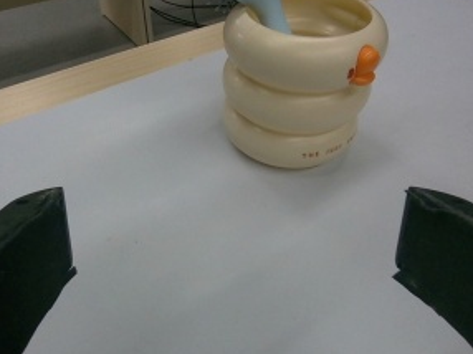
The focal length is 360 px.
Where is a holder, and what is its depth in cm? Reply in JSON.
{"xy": [303, 76], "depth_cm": 20.4}
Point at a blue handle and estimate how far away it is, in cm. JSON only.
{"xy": [263, 2], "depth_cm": 22.8}
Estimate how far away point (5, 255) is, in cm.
6.8
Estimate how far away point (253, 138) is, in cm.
25.3
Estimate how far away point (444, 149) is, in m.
0.286
